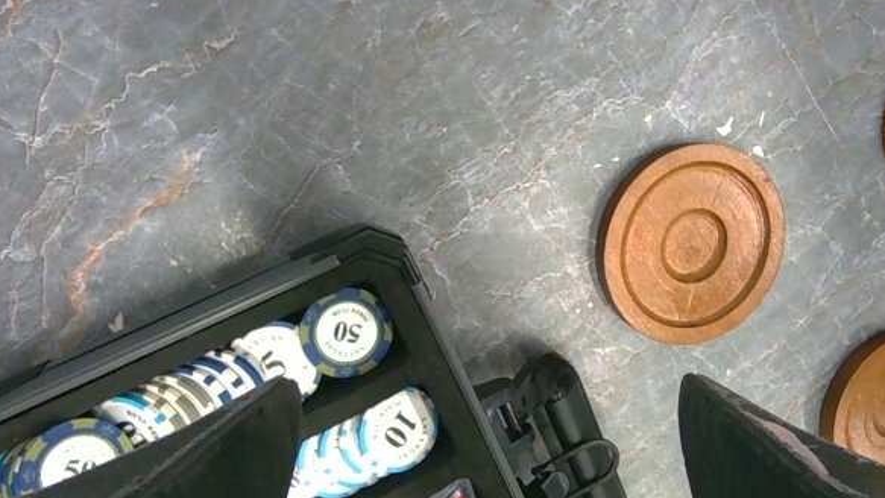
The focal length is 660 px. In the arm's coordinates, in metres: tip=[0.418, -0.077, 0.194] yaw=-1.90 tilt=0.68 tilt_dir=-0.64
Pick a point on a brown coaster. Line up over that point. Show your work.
Brown coaster: at (691, 239)
Going straight down, the gripper lands at: (413, 279)
Offset right in the picture: about 0.157 m
Offset up in the picture: about 0.004 m
Picture right, in the arm's axes = (cos(yaw), sin(yaw)) = (cos(-1.90), sin(-1.90)) = (-0.323, -0.946)
Picture up, in the arm's axes = (-sin(yaw), cos(yaw)) = (0.946, -0.323)
Move = offset right * picture right + offset up * picture up = 0.157 * (-0.323, -0.946) + 0.004 * (0.946, -0.323) = (-0.047, -0.150) m
Goal = tip + move = (0.418, -0.077) + (-0.047, -0.150) = (0.371, -0.227) m
Distance to move = sqrt((-0.047)^2 + (-0.150)^2) = 0.157 m
Lined up to begin with (within 0.02 m)? 0.157 >= 0.02, so no
